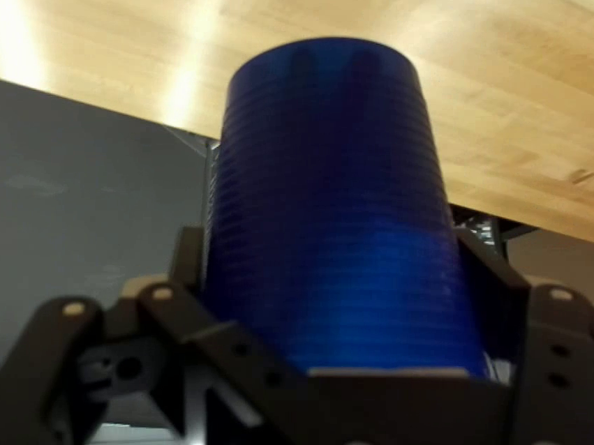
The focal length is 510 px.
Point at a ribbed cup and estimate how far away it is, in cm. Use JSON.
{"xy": [334, 180], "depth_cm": 12.9}
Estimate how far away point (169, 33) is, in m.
0.335
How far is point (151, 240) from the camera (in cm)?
157.1
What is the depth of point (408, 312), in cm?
11.6
